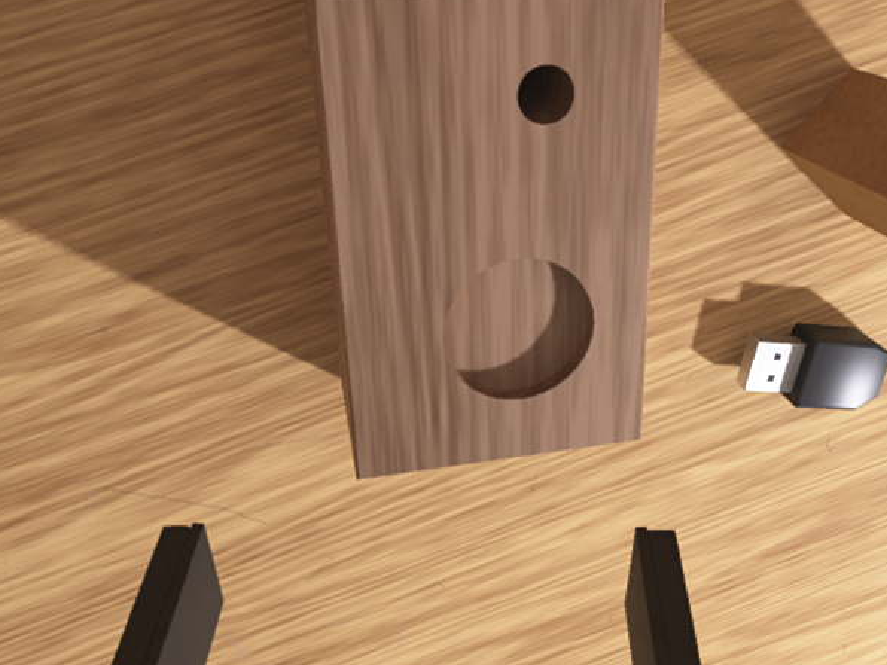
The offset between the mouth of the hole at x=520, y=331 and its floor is 0.4 cm.
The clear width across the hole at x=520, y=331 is 2.5 cm.
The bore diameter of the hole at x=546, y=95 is 0.9 cm.
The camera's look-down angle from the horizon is 64 deg.
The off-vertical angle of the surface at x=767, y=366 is 90 deg.
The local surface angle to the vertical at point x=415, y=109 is 90 deg.
